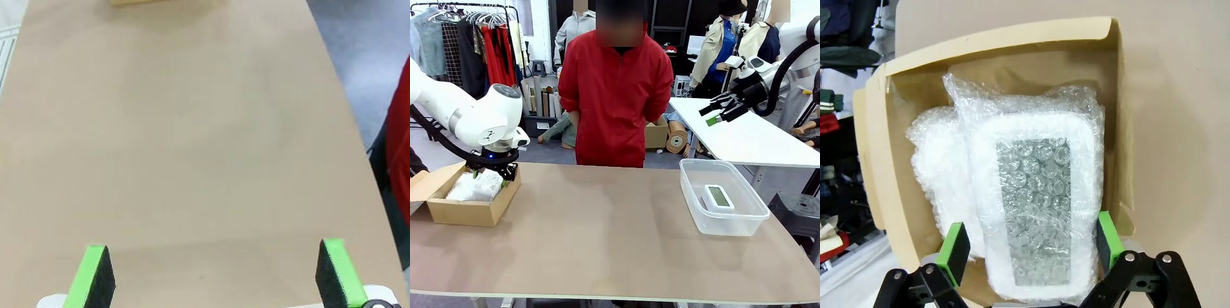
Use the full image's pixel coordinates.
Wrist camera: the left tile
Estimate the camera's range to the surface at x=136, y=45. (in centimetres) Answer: It's 68.2 centimetres away.
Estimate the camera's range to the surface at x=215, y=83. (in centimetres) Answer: It's 62.3 centimetres away.
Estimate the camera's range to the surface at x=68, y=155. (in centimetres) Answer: It's 57.1 centimetres away.
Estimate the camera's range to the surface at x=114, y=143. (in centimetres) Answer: It's 57.7 centimetres away.
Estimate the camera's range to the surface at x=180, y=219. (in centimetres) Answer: It's 51.0 centimetres away.
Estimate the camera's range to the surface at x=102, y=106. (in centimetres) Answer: It's 61.5 centimetres away.
